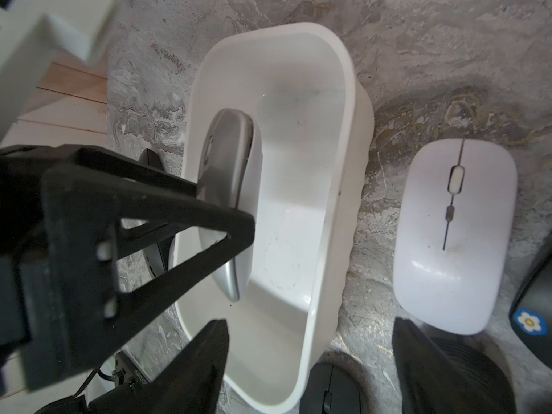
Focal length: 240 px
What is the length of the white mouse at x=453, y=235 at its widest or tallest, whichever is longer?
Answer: 111 mm
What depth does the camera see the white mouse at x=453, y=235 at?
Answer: 138 mm
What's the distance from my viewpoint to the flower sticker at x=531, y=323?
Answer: 126 mm
